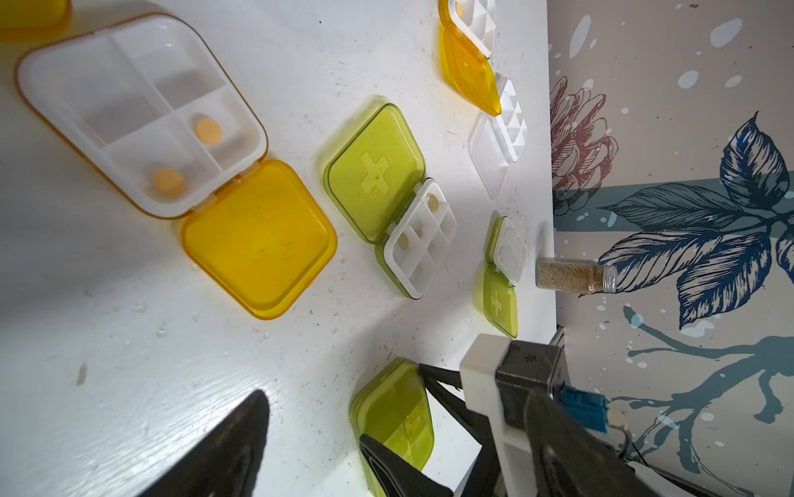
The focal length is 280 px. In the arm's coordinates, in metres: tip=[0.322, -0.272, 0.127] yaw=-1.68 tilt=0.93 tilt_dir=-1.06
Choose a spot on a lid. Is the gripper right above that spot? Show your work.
Lid: pixel (376, 170)
Where the gripper would land: (262, 333)
Offset right in the picture ≈ 0.089 m
Offset up in the picture ≈ 0.109 m
Picture right, in the arm's axes = (cos(yaw), sin(yaw)) = (cos(-1.68), sin(-1.68)) = (-0.109, -0.994)
Picture up, in the arm's axes = (-sin(yaw), cos(yaw)) = (0.994, -0.109)
Move = offset right · picture right + offset up · picture up = 0.089 · (-0.109, -0.994) + 0.109 · (0.994, -0.109) = (0.099, -0.100) m
New position = tip + move = (0.322, -0.272) + (0.099, -0.100) = (0.421, -0.372) m
Distance to move = √(0.099² + (-0.100)²) = 0.141 m
Lined up (within 0.02 m)? 0.141 ≥ 0.02, so no
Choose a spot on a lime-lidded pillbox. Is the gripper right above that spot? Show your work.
Lime-lidded pillbox: pixel (393, 204)
Where the gripper would land: (262, 333)
Offset right in the picture ≈ 0.110 m
Offset up in the picture ≈ 0.085 m
Picture right, in the arm's axes = (cos(yaw), sin(yaw)) = (cos(-1.68), sin(-1.68)) = (-0.109, -0.994)
Picture up, in the arm's axes = (-sin(yaw), cos(yaw)) = (0.994, -0.109)
Move = offset right · picture right + offset up · picture up = 0.110 · (-0.109, -0.994) + 0.085 · (0.994, -0.109) = (0.073, -0.119) m
New position = tip + move = (0.322, -0.272) + (0.073, -0.119) = (0.395, -0.391) m
Distance to move = √(0.073² + (-0.119)²) = 0.140 m
Lined up (within 0.02 m)? 0.140 ≥ 0.02, so no
